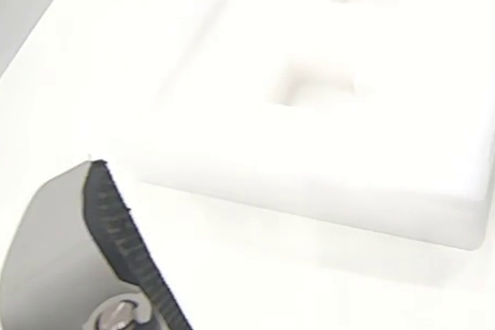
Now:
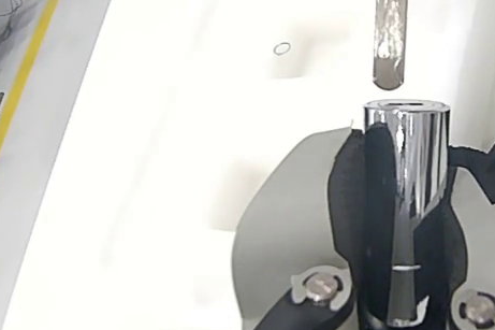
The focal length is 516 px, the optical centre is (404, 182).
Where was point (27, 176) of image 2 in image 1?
out of view
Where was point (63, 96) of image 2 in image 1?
out of view
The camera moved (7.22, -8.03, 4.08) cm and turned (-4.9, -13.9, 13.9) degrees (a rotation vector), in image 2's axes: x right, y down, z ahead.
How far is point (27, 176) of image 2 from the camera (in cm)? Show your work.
Same point in image 1: out of view, so can't triangulate
Estimated depth ≈ 160.3 cm
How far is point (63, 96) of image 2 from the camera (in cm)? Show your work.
Same point in image 1: out of view, so can't triangulate
Estimated depth ≈ 173.7 cm
